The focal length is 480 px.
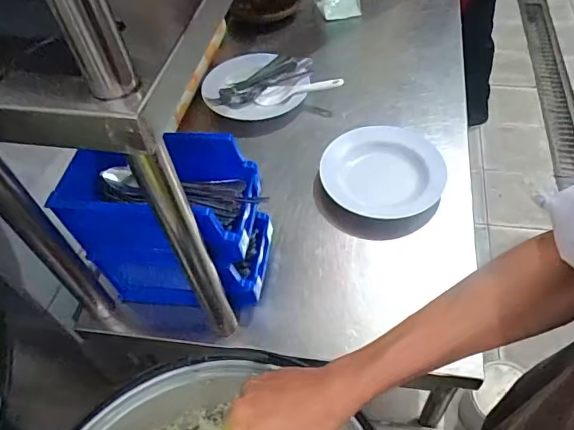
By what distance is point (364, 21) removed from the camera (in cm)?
121.8

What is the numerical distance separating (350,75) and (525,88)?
5.730 feet

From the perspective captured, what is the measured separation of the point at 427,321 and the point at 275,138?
644 mm

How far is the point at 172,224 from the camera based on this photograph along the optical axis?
20.12 inches

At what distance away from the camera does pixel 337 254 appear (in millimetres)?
785

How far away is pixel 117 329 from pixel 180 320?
0.308 ft

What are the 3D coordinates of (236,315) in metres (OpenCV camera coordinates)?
(-0.073, 0.148, 0.712)

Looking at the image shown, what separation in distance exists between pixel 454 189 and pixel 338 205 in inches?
8.83

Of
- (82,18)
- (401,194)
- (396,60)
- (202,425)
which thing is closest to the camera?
(82,18)

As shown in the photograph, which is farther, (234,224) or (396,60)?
(396,60)

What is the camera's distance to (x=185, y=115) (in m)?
0.99

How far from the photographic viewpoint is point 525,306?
0.39 m

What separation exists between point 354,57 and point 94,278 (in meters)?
0.73

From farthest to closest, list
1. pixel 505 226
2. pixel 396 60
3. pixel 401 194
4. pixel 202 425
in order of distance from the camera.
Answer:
pixel 505 226 > pixel 396 60 > pixel 401 194 > pixel 202 425

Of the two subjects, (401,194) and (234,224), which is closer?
(234,224)

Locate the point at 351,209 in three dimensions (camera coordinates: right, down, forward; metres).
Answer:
(0.109, -0.010, 0.794)

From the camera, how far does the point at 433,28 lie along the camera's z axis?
3.910 ft

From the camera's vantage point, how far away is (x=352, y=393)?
40.0 cm

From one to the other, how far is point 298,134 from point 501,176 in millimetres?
1251

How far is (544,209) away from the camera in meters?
1.77

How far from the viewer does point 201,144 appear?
2.102 ft

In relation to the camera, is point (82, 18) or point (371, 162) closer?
point (82, 18)

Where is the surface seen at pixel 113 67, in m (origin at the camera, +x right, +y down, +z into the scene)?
(-0.129, -0.111, 0.372)
